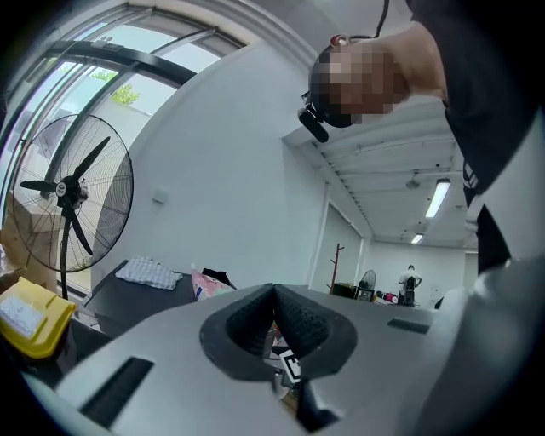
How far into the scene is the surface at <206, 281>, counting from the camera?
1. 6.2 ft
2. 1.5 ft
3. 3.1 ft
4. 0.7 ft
2
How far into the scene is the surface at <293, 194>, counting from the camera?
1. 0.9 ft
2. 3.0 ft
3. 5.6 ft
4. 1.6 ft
3
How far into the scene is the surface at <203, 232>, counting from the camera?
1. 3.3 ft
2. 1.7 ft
1
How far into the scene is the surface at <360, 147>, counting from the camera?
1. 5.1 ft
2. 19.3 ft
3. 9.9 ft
1
